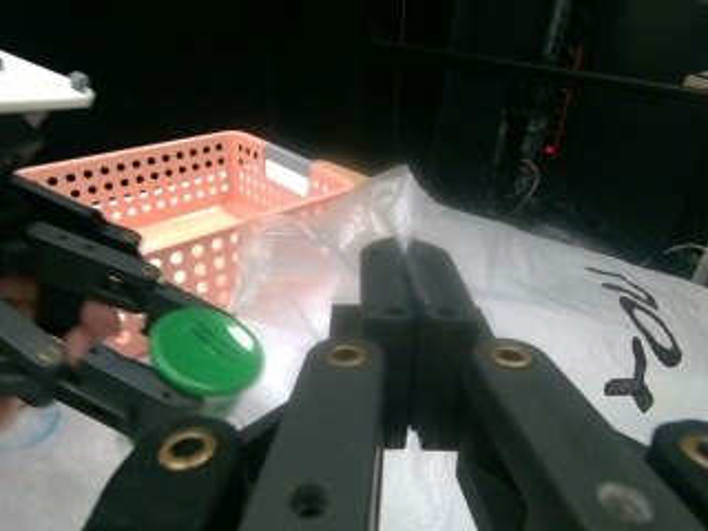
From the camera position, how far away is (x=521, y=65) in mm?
1053

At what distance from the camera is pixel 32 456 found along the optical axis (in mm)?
269

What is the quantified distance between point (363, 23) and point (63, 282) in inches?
52.77

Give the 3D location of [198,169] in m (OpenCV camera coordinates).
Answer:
(-0.166, -0.103, 0.515)

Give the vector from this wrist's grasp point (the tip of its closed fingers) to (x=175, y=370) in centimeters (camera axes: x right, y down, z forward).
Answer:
(-6.7, 2.7, 4.1)

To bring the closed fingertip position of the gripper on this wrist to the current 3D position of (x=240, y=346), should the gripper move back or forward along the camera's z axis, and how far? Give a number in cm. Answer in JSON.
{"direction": "forward", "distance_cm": 6.2}

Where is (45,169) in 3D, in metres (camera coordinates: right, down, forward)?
(-0.270, -0.084, 0.422)

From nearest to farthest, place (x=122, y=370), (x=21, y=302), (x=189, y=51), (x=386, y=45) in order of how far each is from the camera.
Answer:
(x=122, y=370)
(x=21, y=302)
(x=189, y=51)
(x=386, y=45)

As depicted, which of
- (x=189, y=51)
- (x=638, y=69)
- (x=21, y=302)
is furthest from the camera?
(x=638, y=69)

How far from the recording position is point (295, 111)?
1.331m

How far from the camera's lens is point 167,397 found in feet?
0.495

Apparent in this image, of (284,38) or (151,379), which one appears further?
(284,38)

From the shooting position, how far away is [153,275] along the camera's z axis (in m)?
0.189

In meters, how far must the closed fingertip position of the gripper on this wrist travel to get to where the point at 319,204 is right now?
0.283

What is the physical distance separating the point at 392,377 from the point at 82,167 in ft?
1.491

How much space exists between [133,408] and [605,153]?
1905 mm

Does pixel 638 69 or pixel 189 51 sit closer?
pixel 189 51

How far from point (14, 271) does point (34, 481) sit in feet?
0.476

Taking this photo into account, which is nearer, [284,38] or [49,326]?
[49,326]

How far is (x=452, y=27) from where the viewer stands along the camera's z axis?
4.638 ft

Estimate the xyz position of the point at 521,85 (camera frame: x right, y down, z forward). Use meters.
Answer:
(0.624, -0.673, 1.779)

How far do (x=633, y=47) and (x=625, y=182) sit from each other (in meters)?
0.451

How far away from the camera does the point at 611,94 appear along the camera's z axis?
93.5 cm

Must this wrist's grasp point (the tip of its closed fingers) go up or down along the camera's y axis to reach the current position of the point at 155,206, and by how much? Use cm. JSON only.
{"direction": "up", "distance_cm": 6.7}

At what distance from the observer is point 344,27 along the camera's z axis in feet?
4.350

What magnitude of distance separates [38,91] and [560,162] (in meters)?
1.999

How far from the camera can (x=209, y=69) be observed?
3.674 feet
